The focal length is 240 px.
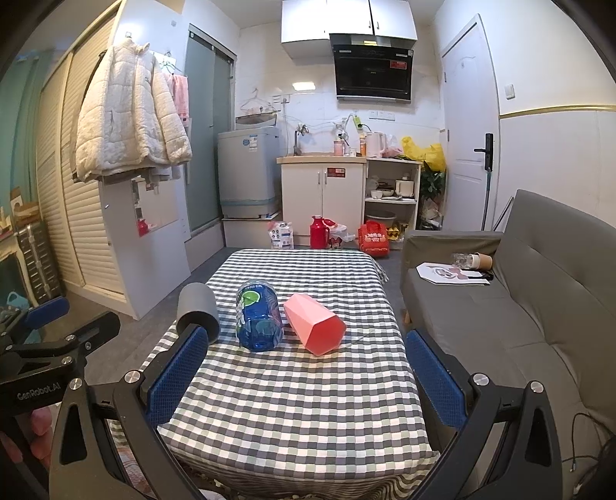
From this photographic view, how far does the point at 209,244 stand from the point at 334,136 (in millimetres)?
1551

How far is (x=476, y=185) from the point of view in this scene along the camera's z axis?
1333mm

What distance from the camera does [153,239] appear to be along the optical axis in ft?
4.07

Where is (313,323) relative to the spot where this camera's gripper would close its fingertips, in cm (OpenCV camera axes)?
(0.6, 4.9, 17.4)

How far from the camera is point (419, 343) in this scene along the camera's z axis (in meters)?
0.09

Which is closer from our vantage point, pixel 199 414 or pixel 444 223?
pixel 199 414

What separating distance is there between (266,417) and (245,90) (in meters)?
2.76

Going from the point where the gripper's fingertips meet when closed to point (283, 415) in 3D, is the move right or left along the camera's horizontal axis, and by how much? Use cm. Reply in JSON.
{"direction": "left", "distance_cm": 3.0}

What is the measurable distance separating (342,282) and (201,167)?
176.6 cm

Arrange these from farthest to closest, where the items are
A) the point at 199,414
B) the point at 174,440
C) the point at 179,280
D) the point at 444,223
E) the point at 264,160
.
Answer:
the point at 444,223 → the point at 264,160 → the point at 179,280 → the point at 199,414 → the point at 174,440

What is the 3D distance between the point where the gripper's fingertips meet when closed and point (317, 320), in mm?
186

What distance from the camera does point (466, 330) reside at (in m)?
0.61

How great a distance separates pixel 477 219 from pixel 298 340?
5.281ft

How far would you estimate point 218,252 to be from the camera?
82.34 inches

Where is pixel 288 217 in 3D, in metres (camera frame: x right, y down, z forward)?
(-0.176, -0.362, 2.096)

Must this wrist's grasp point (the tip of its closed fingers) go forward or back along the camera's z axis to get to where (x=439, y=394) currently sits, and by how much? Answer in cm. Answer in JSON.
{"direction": "back", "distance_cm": 6.0}

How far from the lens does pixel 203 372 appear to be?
11.21 inches

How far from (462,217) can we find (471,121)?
0.78m

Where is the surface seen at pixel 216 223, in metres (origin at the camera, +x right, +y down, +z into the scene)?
(-0.843, -0.319, 2.050)

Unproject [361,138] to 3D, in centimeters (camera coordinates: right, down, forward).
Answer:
(49.3, -110.7, 196.0)

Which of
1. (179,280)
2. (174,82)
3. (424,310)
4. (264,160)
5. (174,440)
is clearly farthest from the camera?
(264,160)

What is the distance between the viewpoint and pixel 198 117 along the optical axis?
5.088 ft

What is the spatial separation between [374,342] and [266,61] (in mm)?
2743

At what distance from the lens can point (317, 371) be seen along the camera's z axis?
0.975 feet

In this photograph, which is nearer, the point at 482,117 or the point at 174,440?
the point at 174,440

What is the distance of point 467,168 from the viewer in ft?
4.73

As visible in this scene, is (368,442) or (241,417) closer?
(368,442)
